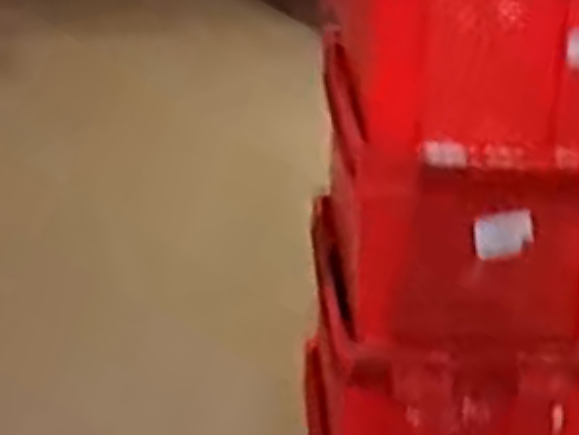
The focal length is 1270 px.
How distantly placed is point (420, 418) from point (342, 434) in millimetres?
135

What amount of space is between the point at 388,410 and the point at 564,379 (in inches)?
10.50

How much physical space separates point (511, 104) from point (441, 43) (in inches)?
4.96

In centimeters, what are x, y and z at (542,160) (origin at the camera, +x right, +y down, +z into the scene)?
(34.4, -7.7, 169.6)

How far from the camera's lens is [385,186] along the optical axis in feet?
5.650

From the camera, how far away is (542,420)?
73.89 inches

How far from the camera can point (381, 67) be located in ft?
5.635

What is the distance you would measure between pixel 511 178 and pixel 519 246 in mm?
117

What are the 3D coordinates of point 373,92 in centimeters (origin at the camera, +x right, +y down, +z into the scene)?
(11.6, -17.2, 174.9)

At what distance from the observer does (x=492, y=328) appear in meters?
1.841

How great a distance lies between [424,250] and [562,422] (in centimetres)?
36.4

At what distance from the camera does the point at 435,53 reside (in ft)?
5.379

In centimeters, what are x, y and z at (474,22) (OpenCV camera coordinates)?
(23.7, -25.0, 160.9)

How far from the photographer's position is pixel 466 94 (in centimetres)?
165.8

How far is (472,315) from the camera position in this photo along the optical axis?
1.835m

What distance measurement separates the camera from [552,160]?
1696 millimetres

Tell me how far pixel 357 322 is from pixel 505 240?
0.244 m

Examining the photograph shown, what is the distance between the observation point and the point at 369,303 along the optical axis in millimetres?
1808
